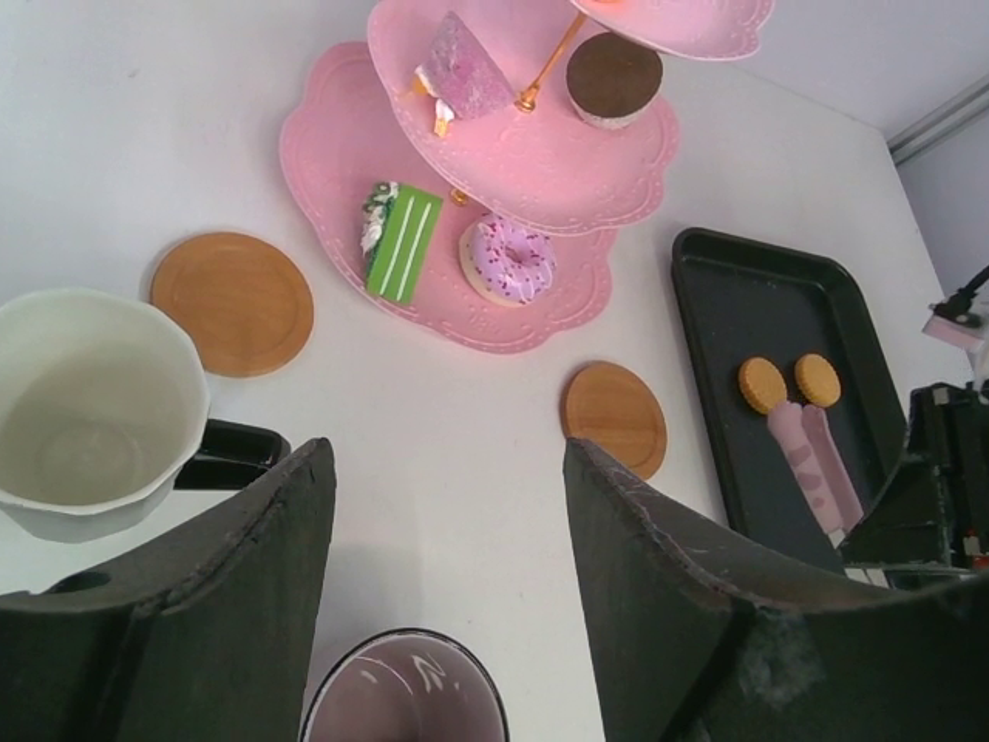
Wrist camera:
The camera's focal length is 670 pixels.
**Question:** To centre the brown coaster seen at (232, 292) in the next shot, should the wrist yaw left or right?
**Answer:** Left.

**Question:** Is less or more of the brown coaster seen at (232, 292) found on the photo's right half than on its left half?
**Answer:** Less.

